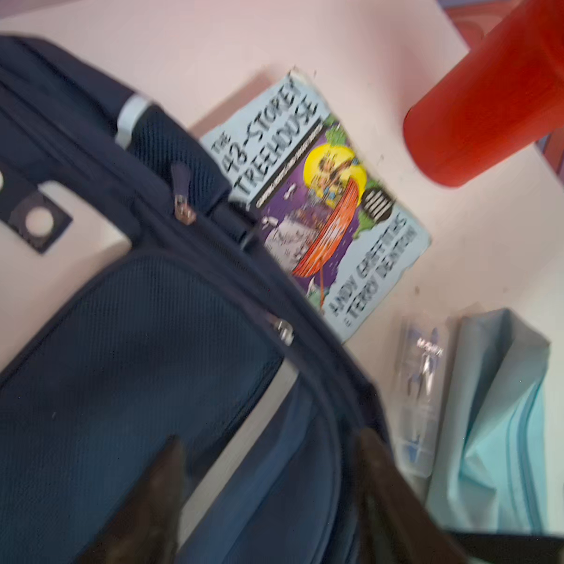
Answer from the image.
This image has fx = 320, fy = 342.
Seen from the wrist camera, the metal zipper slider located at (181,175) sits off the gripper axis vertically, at 5.3 centimetres up.
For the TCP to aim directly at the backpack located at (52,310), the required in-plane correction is 10.5 centimetres left and 0.1 centimetres up.
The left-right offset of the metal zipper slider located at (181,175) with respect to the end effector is 4.5 centimetres left.
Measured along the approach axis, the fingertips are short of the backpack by 7.6 centimetres.
